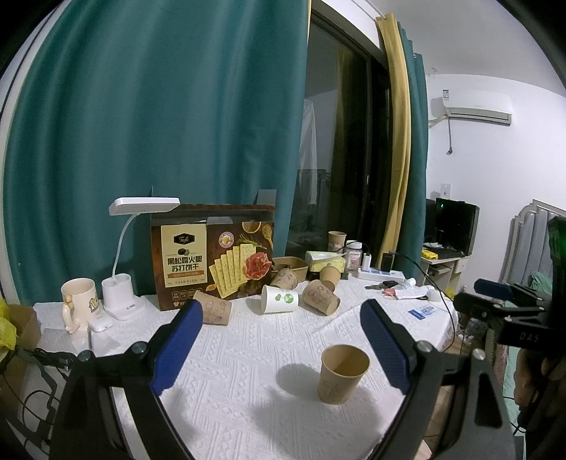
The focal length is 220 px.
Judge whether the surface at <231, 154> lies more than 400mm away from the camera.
yes
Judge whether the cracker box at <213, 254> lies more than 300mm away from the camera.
yes
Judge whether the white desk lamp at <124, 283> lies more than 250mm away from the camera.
yes
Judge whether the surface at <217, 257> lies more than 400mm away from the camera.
yes
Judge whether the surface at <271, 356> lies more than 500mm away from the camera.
no
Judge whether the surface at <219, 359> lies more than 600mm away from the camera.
no
